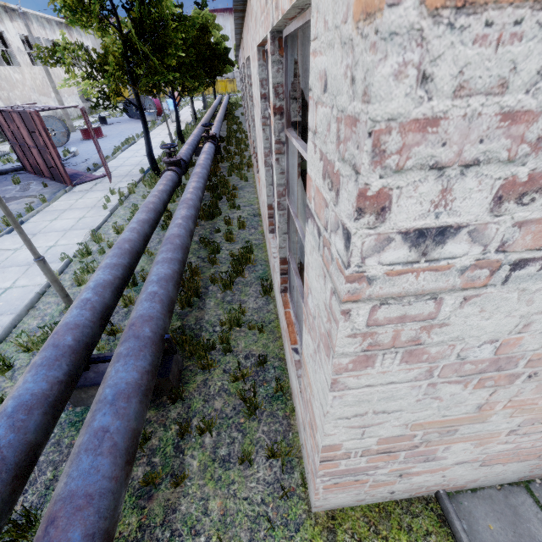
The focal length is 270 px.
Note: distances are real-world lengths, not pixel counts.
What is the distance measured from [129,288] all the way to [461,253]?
22.3 ft

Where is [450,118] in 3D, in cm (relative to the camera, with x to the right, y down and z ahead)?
(49, -41, 74)

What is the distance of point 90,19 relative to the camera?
9.95 metres

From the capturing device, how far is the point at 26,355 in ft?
16.5

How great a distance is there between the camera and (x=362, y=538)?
2.86m

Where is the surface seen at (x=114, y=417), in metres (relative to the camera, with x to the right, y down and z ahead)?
(-1.58, 1.49, 2.75)

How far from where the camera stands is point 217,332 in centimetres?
522

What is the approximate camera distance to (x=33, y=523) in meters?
3.10

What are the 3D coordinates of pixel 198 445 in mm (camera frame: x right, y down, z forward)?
(-975, 2356, 3650)

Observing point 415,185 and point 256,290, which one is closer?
point 415,185

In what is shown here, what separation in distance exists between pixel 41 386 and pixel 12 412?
0.32 m

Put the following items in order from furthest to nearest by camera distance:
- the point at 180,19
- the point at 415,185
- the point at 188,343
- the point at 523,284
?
the point at 180,19, the point at 188,343, the point at 523,284, the point at 415,185

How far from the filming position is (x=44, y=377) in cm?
318

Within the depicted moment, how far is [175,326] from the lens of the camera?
5398mm

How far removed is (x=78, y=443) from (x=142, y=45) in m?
12.1

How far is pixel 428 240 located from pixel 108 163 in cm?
1911

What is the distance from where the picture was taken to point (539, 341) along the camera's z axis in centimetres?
144

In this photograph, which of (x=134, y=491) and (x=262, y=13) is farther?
(x=134, y=491)

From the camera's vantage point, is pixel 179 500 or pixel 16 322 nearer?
pixel 179 500

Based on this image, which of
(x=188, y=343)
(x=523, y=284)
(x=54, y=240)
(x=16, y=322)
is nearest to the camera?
(x=523, y=284)

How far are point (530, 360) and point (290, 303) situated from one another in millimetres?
2866

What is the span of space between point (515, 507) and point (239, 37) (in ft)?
46.8

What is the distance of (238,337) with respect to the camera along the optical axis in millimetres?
5094
